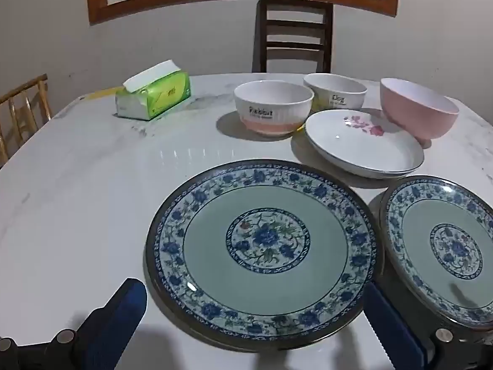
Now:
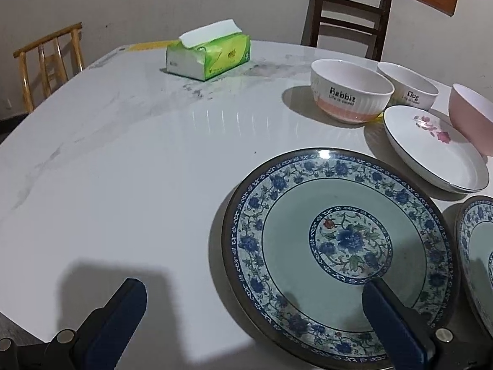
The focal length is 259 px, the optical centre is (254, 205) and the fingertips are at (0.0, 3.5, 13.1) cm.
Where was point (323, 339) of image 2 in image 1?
[234, 322]
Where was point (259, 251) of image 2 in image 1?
[180, 254]
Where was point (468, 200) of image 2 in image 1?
[397, 182]
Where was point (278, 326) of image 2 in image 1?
[191, 311]
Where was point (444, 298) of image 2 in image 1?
[367, 276]
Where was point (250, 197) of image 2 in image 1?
[173, 211]
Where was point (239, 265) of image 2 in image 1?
[160, 265]
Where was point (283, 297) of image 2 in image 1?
[199, 288]
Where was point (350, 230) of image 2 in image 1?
[265, 228]
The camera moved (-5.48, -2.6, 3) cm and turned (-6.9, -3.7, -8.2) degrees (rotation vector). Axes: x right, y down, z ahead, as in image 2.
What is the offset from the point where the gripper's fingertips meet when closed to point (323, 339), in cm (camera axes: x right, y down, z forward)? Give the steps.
Same point in image 1: (234, 322)
Lens distortion: too large to triangulate
Estimated depth ≈ 14.1 cm
Right of the camera ≈ 4.3 cm
Down from the camera ≈ 8.3 cm
Offset = (right, down, depth) - fingertips = (4.3, 8.3, 14.1) - (0.0, 3.5, 13.1) = (4.3, 4.8, 1.0) cm
Would closing now pinch that exact spot? no
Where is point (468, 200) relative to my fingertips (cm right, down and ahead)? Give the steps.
Same point in image 1: (397, 182)
Lens distortion: too large to triangulate
Estimated depth ≈ 20.8 cm
Right of the camera ≈ 23.0 cm
Down from the camera ≈ -0.6 cm
Offset = (right, down, depth) - fingertips = (23.0, -0.6, 20.8) - (0.0, 3.5, 13.1) = (23.0, -4.1, 7.7) cm
Would closing now pinch that exact spot? no
